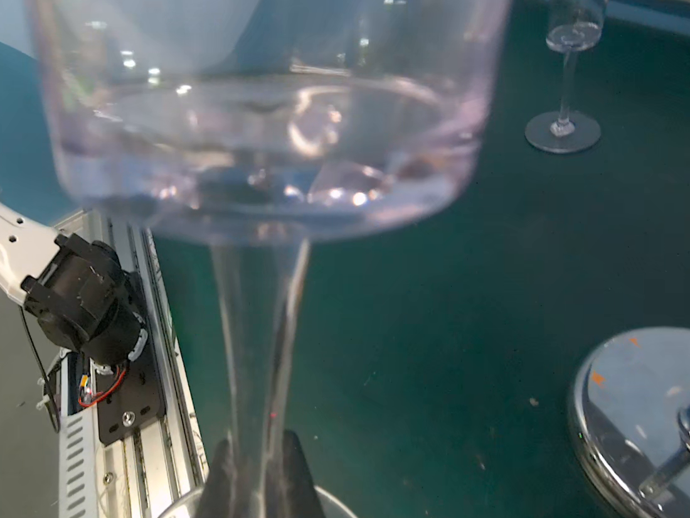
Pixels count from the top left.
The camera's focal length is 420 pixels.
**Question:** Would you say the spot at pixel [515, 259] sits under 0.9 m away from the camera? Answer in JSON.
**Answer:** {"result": true}

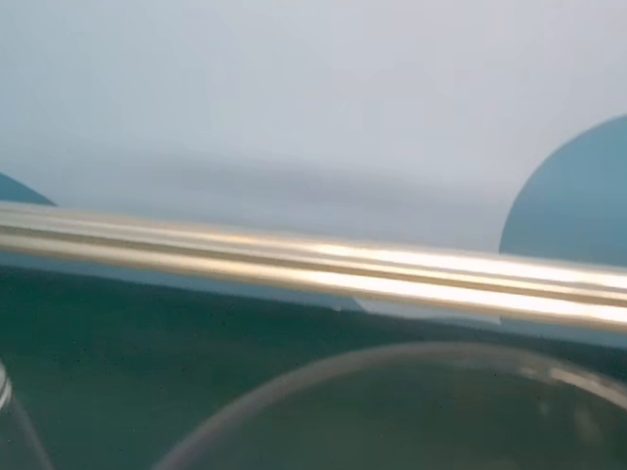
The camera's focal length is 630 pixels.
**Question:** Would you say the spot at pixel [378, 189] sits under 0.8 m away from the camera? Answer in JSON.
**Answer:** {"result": true}

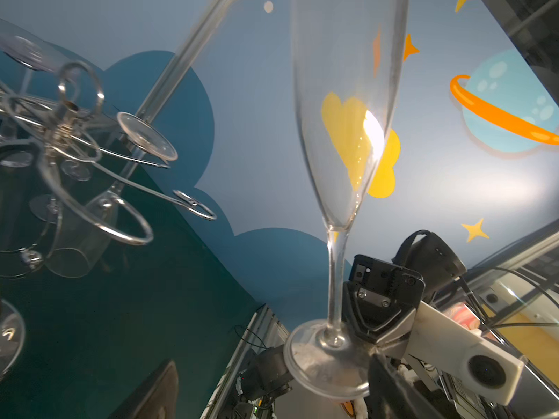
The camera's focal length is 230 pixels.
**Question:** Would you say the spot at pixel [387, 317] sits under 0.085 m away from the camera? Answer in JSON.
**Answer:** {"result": false}

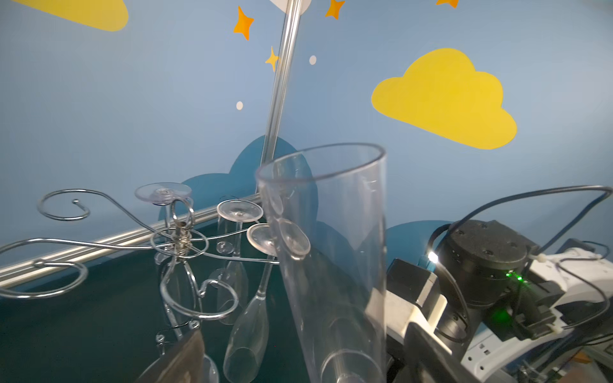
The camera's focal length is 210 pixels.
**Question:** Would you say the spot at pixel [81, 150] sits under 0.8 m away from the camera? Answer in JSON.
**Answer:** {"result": true}

